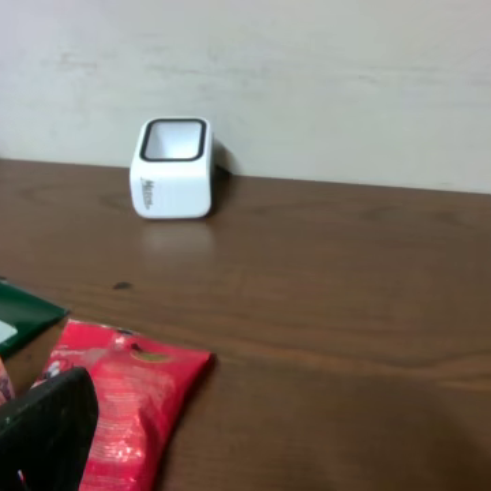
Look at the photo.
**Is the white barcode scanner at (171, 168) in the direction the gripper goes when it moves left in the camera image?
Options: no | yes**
yes

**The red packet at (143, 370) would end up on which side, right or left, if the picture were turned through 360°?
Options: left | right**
left

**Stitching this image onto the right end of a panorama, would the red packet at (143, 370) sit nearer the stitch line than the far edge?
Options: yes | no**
yes

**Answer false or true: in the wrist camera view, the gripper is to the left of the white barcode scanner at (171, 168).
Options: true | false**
false

